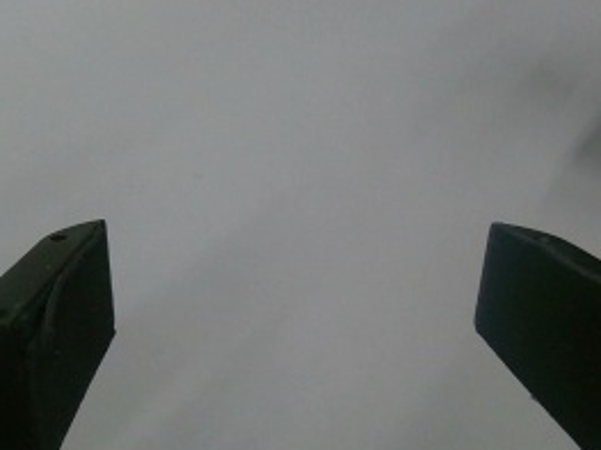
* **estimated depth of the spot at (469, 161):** 270 mm.
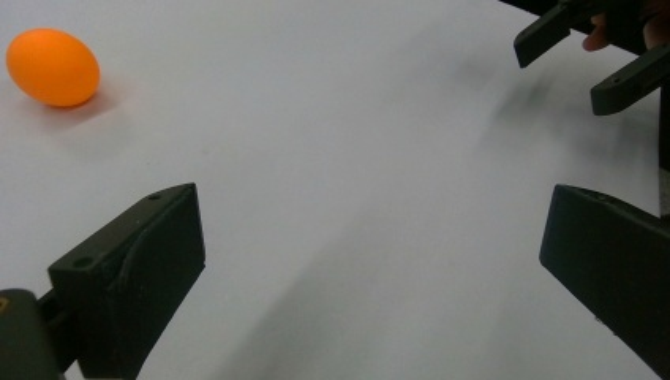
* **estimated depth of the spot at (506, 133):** 251 mm.
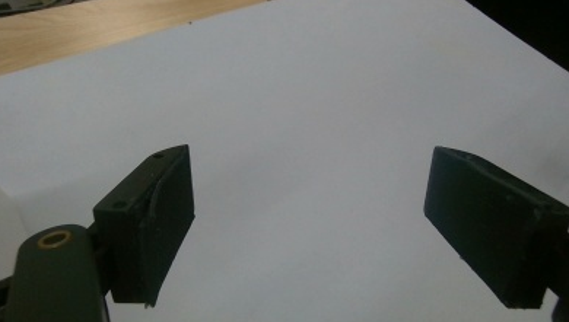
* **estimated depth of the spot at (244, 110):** 283 mm.
